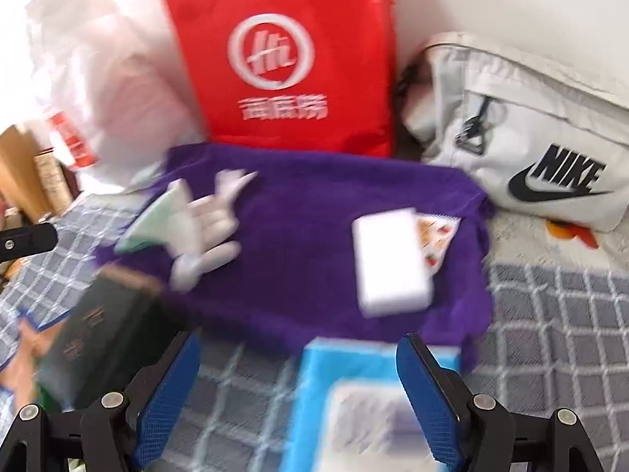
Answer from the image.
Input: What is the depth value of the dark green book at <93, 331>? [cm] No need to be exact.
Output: 20cm.
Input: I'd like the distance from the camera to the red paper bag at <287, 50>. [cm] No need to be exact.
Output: 26cm.
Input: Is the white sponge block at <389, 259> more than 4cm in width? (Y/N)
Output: Y.
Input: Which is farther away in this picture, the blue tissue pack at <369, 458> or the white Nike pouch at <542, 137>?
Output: The white Nike pouch.
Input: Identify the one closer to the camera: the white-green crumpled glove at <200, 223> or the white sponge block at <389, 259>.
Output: The white sponge block.
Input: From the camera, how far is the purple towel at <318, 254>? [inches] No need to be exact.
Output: 11in.
